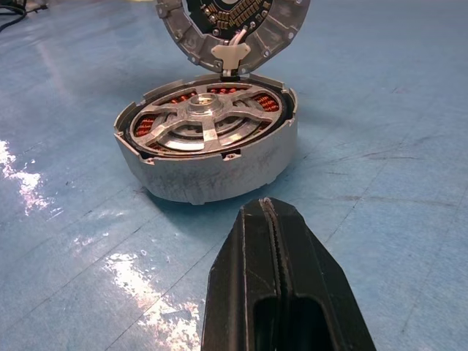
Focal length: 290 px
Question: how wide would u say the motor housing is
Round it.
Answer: 9 centimeters

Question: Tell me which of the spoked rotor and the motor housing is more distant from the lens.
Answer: the spoked rotor

